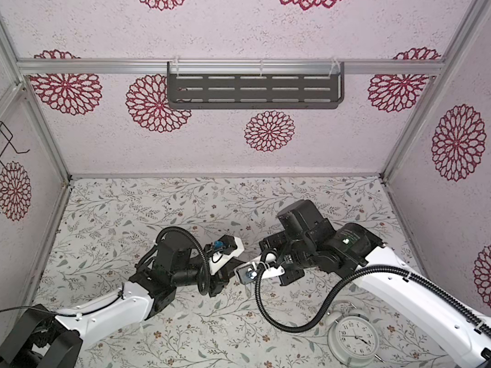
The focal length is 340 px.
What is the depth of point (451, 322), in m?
0.43
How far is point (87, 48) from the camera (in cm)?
92.4
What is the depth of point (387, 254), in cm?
50.6
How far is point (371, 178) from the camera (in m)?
1.24
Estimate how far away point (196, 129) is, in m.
1.13
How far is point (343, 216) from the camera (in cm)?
112.9
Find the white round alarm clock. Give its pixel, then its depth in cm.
(353, 340), 82.6 cm
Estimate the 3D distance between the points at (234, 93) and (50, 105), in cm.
57.7
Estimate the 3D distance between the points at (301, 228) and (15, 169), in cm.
84.6
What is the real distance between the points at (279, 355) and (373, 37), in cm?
86.3
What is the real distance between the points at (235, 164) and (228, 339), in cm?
63.5
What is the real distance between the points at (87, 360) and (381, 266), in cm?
71.0
